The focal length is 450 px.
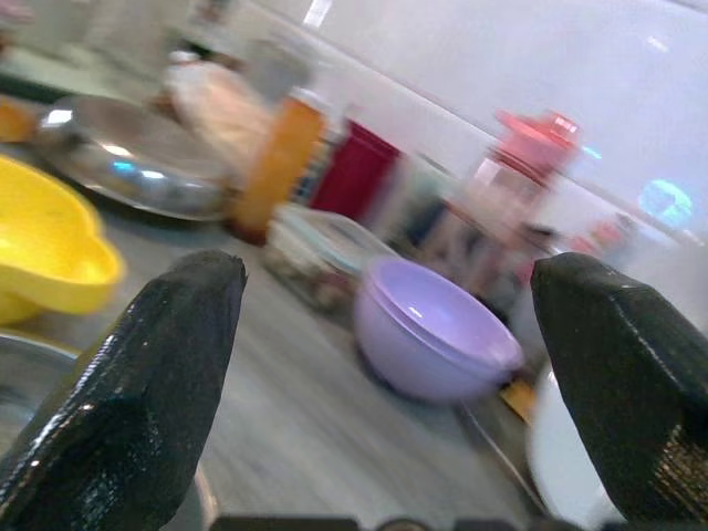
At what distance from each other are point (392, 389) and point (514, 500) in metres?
0.11

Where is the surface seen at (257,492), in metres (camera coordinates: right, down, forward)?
(-0.043, 0.107, 0.202)

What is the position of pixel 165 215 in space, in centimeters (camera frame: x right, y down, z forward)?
(-17.5, -4.0, 41.6)

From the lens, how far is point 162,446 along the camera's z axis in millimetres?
64

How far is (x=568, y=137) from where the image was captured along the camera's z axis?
1.406 feet

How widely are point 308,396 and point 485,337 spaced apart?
184 mm

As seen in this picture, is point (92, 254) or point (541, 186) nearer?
point (92, 254)

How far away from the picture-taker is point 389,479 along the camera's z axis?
0.26 meters

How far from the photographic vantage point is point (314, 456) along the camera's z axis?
0.24 m

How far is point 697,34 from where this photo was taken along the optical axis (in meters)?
0.51

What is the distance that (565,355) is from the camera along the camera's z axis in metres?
0.09

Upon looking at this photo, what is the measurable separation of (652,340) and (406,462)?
247 mm

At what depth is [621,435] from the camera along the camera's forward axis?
70 mm

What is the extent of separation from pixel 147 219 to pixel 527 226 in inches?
15.26

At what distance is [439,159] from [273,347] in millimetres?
433

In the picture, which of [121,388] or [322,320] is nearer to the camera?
[121,388]

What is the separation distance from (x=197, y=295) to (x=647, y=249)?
22.42 inches

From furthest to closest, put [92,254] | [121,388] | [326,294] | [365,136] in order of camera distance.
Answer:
[365,136] > [326,294] > [92,254] > [121,388]

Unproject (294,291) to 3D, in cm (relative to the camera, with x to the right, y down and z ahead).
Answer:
(-5.3, 3.1, 40.9)

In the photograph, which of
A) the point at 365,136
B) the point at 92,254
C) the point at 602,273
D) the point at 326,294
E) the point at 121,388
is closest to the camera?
the point at 121,388

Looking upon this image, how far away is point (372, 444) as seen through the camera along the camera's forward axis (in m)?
0.28

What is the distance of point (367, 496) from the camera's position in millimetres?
237

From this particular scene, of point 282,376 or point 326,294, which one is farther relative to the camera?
point 326,294
